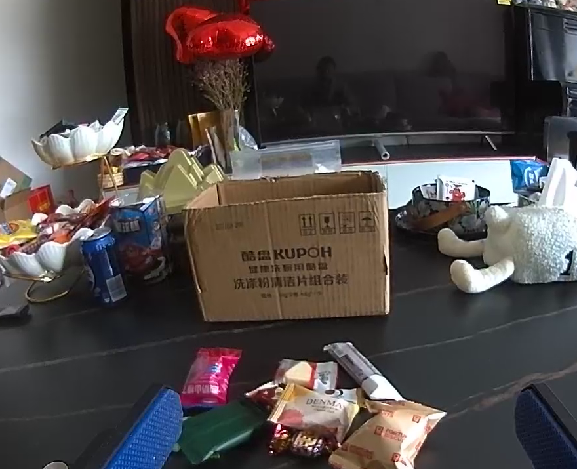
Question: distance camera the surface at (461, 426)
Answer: Estimated at 11.4 in.

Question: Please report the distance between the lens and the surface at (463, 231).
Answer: 25.7 in or so.

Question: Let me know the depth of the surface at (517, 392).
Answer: It's 12.3 in away.

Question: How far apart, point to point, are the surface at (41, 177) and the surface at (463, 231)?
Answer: Straight line: 115.5 in.

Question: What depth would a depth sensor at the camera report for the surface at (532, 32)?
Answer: That's 56.3 in.

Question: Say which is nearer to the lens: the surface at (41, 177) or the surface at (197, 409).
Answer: Should be the surface at (197, 409).

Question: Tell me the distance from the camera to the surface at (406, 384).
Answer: 13.9 in or so.

